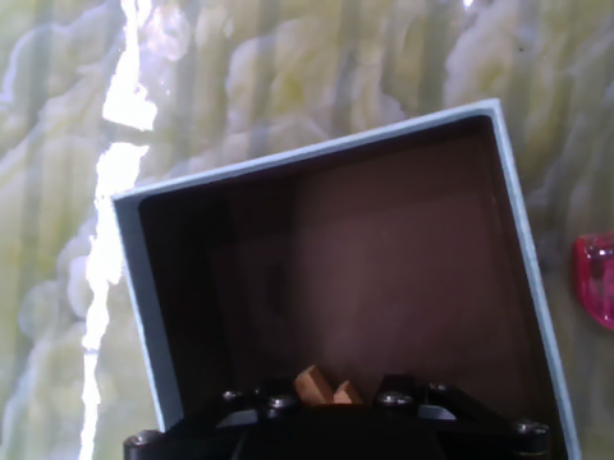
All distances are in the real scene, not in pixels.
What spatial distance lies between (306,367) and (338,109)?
0.121m

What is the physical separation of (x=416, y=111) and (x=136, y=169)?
142mm

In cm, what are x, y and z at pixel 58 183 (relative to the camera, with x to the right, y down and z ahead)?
(-12.8, -2.4, 30.9)

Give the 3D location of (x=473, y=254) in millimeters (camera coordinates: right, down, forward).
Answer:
(76, 11, 259)

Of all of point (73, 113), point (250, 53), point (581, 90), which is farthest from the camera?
point (73, 113)

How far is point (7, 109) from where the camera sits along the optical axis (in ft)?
1.029

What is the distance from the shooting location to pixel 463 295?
260 millimetres

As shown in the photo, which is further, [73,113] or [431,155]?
[73,113]

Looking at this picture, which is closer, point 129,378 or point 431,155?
point 431,155

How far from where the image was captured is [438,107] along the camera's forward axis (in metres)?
0.261

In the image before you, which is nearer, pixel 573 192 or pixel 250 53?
pixel 573 192

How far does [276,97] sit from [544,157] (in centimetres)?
12.7

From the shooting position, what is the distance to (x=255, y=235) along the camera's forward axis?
282mm

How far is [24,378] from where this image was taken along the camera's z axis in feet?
1.047

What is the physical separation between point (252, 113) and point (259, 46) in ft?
0.104

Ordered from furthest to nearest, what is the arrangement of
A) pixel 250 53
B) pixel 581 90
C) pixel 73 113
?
pixel 73 113, pixel 250 53, pixel 581 90

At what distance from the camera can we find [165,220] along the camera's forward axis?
23.5 centimetres

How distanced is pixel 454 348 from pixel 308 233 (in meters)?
0.086

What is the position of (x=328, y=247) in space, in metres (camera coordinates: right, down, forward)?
(0.010, 0.008, 0.274)

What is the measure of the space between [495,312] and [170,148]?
17.5 centimetres

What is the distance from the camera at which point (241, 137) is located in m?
0.284

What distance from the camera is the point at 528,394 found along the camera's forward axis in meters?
0.255

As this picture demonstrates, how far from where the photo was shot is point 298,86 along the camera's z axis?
276mm
